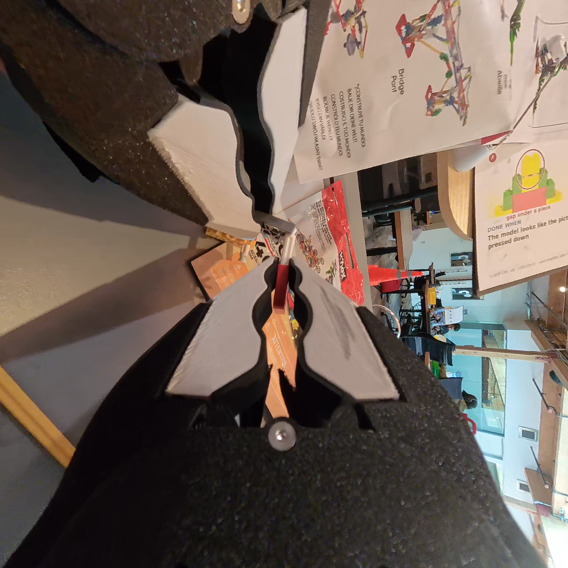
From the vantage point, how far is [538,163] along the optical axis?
19.1 centimetres

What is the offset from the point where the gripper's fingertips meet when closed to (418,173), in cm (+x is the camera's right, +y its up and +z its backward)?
(66.6, 53.4, -103.2)

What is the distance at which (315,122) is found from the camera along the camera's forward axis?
108 mm

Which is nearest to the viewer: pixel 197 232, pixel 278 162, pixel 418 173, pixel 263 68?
pixel 263 68

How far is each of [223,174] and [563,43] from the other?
25.9 cm

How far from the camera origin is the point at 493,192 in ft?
0.613

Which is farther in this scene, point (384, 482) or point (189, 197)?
point (189, 197)

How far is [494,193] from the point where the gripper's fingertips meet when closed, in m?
0.178

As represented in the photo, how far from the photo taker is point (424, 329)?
12.115 ft

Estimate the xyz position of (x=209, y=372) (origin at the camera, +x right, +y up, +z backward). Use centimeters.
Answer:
(-2.1, -2.6, -6.9)

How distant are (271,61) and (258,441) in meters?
0.105

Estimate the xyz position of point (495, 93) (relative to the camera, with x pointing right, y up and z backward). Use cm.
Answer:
(9.8, 8.8, -11.0)

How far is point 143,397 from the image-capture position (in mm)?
62

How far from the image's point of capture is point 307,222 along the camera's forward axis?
0.310m

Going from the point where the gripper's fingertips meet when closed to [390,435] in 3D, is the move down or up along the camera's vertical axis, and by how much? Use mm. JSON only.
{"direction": "down", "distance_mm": 50}

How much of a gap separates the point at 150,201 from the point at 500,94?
0.518 feet

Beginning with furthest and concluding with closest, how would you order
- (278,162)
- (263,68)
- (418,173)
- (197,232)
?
(418,173) > (197,232) > (278,162) > (263,68)

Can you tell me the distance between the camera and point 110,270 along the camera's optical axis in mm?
125

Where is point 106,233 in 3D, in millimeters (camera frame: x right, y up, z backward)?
(-93, 27, -124)

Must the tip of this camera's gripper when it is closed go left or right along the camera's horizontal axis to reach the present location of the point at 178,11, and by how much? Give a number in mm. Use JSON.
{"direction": "left", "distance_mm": 20}

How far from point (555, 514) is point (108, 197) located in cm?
838.0

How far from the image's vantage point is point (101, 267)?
12.2 centimetres

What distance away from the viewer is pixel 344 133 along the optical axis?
108 mm

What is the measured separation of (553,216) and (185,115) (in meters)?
0.293

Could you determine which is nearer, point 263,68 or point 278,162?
point 263,68

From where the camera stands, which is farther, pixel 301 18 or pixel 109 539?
pixel 301 18

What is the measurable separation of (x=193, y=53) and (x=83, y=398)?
0.144m
